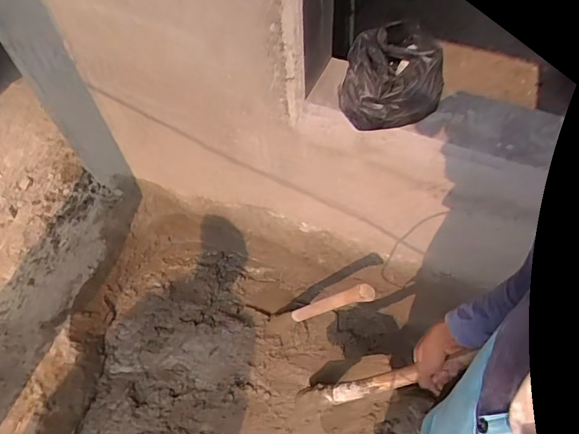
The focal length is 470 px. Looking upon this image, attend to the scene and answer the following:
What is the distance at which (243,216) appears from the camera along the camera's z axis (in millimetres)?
1453

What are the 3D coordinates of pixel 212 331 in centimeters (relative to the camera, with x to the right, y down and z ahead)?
(-24.0, 35.8, 146.5)

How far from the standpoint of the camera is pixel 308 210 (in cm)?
126.5

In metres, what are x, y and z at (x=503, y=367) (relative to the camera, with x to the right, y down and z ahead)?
(0.158, 0.111, 0.346)

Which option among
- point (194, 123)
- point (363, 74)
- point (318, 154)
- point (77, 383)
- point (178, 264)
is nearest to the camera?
point (363, 74)

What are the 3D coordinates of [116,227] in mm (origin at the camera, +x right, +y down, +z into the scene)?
(-595, 35, 1613)

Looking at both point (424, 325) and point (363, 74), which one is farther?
point (424, 325)

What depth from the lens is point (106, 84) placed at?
1.18 m

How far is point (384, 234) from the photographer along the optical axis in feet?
3.93

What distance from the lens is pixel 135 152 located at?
4.646 ft

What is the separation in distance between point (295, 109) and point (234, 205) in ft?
1.73

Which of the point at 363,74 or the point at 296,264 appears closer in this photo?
the point at 363,74

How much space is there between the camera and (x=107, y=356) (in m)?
1.45

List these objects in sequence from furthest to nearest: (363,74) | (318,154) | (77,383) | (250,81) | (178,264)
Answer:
(178,264), (77,383), (318,154), (250,81), (363,74)

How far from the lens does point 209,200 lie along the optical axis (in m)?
1.46

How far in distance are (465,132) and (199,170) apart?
2.514 feet

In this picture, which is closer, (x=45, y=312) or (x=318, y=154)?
(x=318, y=154)

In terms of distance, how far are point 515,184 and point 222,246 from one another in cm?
101.0

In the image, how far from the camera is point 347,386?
1.00m

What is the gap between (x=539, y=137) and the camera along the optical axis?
815 millimetres

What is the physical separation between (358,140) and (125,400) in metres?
1.03

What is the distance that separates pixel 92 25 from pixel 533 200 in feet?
3.20

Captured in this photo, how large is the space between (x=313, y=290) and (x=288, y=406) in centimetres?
36.3
